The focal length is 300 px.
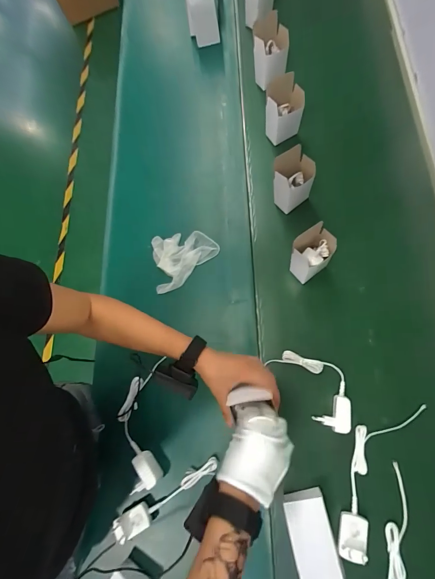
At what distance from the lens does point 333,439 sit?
1.754 feet

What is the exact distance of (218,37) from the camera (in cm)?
87.3

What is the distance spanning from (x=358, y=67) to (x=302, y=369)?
1701 mm

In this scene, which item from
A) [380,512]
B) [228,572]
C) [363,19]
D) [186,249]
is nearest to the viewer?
[228,572]

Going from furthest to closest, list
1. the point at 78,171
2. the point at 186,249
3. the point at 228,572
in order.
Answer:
the point at 78,171
the point at 186,249
the point at 228,572

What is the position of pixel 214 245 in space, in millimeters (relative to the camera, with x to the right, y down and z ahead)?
(-6, -99, 684)

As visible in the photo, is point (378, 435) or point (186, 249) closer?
point (378, 435)

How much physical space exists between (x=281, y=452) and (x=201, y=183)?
0.604 metres

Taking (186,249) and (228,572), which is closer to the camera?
(228,572)

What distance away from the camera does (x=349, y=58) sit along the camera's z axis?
1510 mm

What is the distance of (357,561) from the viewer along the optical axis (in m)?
0.457

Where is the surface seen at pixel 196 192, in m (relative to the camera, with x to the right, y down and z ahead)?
(-0.051, -0.238, 0.747)

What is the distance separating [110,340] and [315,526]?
439mm

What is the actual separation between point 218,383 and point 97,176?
6.534 ft

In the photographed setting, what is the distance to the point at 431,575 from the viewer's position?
450 mm

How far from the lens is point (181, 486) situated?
0.548m

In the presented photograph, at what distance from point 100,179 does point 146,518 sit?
2.010 metres

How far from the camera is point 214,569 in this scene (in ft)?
0.978

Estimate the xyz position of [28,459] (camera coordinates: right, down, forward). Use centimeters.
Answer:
(-20.9, 18.9, 33.7)

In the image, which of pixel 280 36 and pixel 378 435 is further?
pixel 280 36

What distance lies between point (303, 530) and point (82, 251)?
205.9cm

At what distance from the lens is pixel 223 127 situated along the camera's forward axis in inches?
31.52

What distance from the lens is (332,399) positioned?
55.2 centimetres
